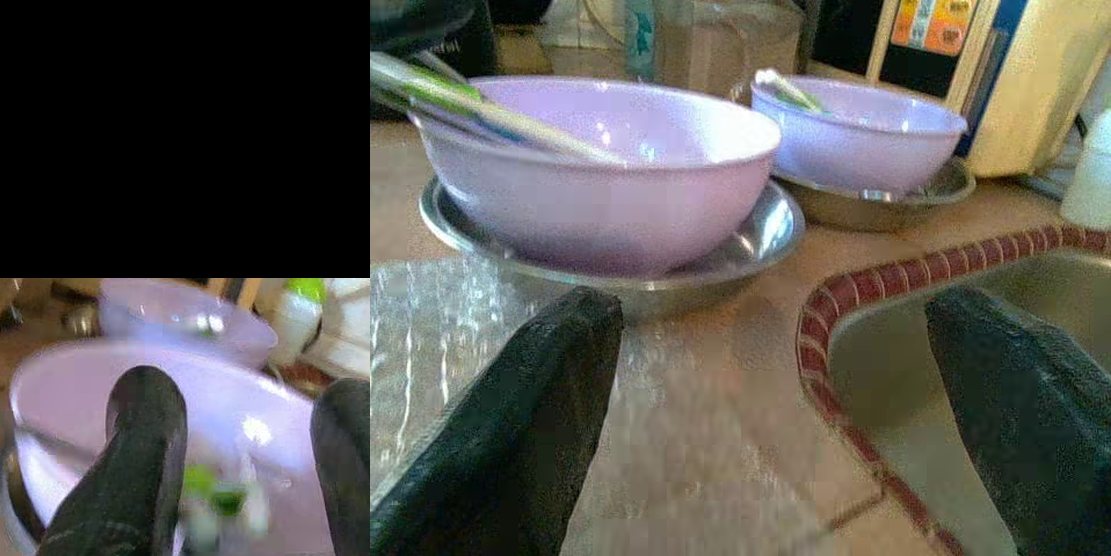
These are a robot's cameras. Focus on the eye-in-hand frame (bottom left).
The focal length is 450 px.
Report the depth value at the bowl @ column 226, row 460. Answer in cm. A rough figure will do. ~23 cm.
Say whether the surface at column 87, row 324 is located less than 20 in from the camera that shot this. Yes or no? Yes.
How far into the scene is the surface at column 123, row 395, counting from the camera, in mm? ~95 mm.
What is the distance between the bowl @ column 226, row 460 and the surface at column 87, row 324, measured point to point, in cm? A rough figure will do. ~17 cm.
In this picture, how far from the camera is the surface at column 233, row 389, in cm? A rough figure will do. ~24 cm.
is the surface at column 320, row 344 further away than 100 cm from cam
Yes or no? No.
